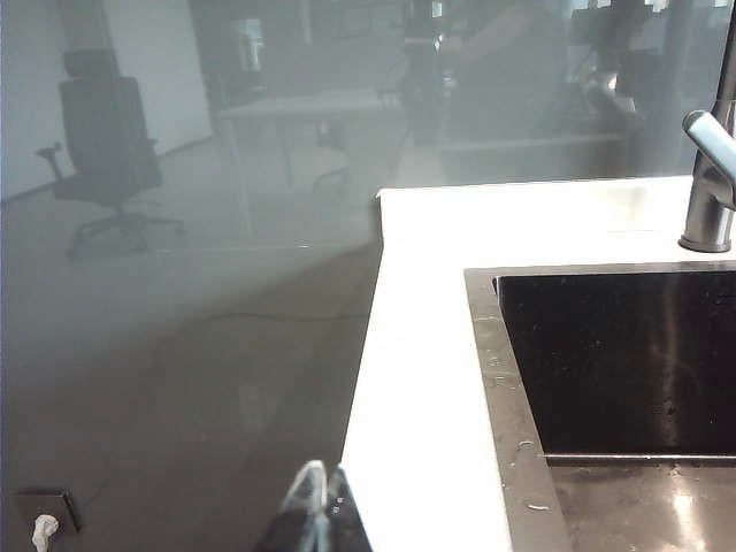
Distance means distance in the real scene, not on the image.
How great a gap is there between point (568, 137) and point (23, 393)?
2.639 ft

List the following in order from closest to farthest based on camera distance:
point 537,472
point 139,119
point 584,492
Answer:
point 537,472
point 584,492
point 139,119

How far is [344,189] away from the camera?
61.8 centimetres

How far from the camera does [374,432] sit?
0.981 ft

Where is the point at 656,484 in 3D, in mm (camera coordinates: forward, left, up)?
(511, -271, -202)

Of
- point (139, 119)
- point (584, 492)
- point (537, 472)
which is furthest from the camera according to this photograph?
point (139, 119)

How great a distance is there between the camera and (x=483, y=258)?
21.56 inches

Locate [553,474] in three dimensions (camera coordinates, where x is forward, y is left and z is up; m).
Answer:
(0.531, -0.178, -0.200)

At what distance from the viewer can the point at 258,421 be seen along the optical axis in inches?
29.38

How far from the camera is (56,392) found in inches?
29.28

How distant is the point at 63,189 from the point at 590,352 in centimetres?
62.3

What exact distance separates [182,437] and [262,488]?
0.468 ft

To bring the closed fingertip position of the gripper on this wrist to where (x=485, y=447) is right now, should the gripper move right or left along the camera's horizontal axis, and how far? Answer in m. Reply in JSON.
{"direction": "right", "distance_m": 0.067}

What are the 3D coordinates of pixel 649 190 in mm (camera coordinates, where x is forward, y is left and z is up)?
(576, -297, 96)

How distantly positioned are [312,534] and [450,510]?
0.18 m

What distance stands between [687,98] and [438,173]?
10.85 inches

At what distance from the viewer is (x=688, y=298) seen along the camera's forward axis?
0.48m

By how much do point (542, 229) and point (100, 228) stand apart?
1.756 feet

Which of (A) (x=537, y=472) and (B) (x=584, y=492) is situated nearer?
(A) (x=537, y=472)

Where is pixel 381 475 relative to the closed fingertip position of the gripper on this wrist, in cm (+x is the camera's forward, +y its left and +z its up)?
(17.3, -1.1, -6.4)

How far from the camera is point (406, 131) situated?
0.59m

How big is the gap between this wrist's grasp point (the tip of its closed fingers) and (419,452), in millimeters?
198

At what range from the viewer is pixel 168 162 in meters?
0.62

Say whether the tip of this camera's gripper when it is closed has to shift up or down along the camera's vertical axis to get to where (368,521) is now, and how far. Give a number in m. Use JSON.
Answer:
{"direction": "down", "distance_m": 0.075}

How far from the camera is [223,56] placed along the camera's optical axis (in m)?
0.57

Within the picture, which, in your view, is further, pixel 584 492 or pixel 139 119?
pixel 139 119

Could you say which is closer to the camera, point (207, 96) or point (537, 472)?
point (537, 472)
